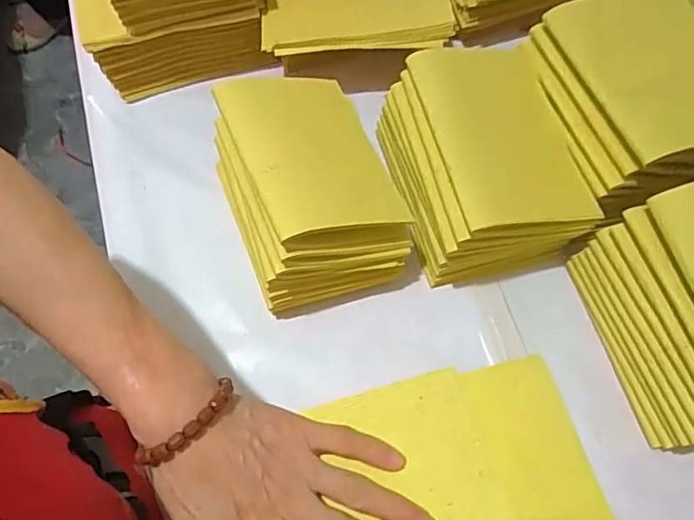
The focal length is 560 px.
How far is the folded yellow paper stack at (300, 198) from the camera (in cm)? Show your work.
Opposite edges: (269, 77), (350, 296)
Real span ≈ 18.7 cm
Span in the image = √((350 - 269)² + (296 - 77)²) = 233 px
Depth = focal length × real span / span in the image = 560 × 18.7 / 233 = 44.9 cm
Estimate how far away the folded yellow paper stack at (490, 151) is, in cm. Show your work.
Opposite edges: (442, 47), (521, 269)
Real span ≈ 19.7 cm
Span in the image = √((521 - 442)² + (269 - 47)²) = 236 px
Depth = focal length × real span / span in the image = 560 × 19.7 / 236 = 46.7 cm
